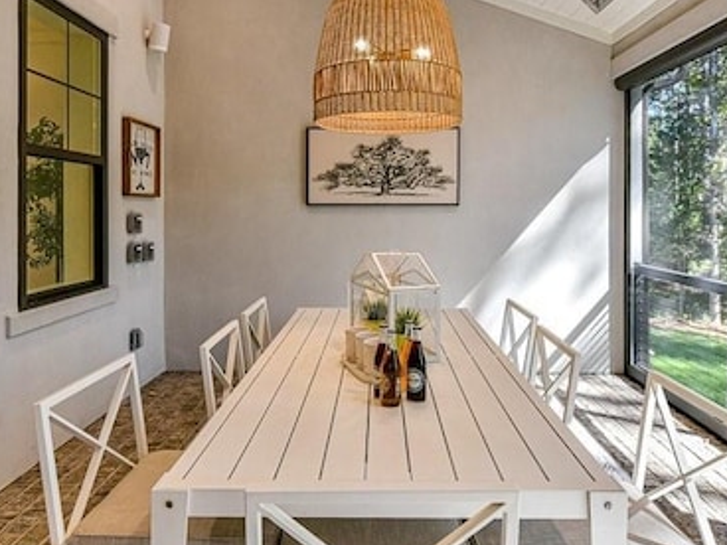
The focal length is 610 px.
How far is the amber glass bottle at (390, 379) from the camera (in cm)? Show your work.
Edges: (388, 343), (388, 407)
Physical size ≈ 18.5 cm
Apparent size = 407 - 343 = 64 px
Distance from the camera = focal length · physical size / apparent size = 610 · 18.5 / 64 = 176.3 cm
